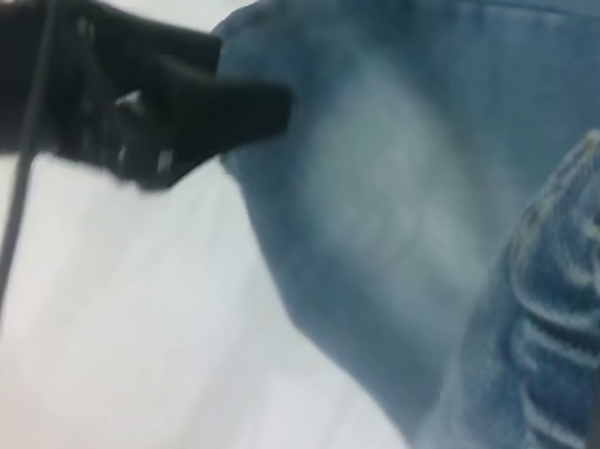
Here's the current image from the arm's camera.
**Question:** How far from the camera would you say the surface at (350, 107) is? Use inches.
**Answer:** roughly 16.5 inches

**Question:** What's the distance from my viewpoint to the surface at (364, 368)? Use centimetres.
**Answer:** roughly 40.2 centimetres

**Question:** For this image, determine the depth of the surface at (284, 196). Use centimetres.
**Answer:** roughly 43.6 centimetres

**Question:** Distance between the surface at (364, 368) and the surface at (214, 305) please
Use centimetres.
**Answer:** roughly 16.1 centimetres

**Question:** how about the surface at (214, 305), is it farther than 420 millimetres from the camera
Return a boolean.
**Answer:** true

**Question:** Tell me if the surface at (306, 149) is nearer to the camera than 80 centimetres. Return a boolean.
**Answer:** true

